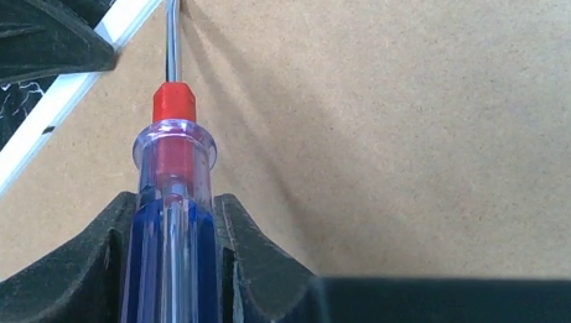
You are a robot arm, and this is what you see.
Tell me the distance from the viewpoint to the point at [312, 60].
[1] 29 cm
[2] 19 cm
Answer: 2
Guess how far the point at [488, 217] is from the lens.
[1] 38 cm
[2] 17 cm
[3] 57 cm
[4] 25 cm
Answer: 2
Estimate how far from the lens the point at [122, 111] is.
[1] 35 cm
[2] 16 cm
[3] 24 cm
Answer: 3
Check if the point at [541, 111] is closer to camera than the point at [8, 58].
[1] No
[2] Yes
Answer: 2
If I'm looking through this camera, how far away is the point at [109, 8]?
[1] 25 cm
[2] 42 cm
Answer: 1
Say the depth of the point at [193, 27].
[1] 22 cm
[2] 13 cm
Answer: 1
